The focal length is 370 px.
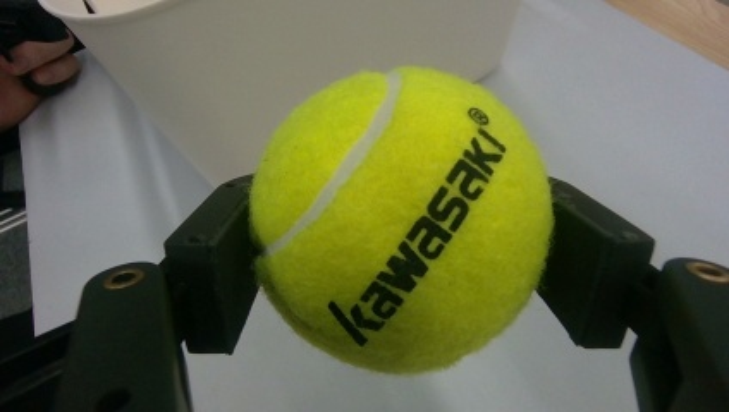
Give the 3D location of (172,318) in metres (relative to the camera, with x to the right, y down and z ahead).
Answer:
(-0.033, 0.019, 0.064)

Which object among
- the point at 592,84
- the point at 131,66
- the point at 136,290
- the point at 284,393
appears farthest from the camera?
the point at 592,84

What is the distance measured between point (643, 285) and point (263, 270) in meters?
0.078

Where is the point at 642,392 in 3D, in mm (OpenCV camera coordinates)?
(52, 34, 69)

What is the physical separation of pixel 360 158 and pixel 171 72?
11.9 centimetres

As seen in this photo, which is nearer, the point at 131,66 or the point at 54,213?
the point at 131,66

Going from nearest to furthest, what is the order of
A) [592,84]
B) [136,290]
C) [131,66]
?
[136,290] < [131,66] < [592,84]

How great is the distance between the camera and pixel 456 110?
0.071 metres

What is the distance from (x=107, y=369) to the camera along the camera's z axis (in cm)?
5.1

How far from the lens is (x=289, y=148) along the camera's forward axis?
0.076m

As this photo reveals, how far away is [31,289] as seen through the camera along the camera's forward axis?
0.815ft

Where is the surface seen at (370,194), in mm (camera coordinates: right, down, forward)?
(1, -2, 67)

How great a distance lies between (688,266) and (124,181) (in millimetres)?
329

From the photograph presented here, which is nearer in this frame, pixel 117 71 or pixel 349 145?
pixel 349 145

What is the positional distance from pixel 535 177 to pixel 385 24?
142mm

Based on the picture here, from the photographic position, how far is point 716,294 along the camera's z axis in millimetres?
62

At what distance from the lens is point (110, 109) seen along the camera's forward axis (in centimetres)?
33.2

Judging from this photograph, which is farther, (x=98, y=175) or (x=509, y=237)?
(x=98, y=175)

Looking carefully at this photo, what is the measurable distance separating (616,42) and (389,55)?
8.52 inches

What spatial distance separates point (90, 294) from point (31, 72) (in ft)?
1.156

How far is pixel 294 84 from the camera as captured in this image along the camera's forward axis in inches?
7.21

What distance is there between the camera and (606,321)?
7.8cm

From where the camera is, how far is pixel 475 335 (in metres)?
0.074
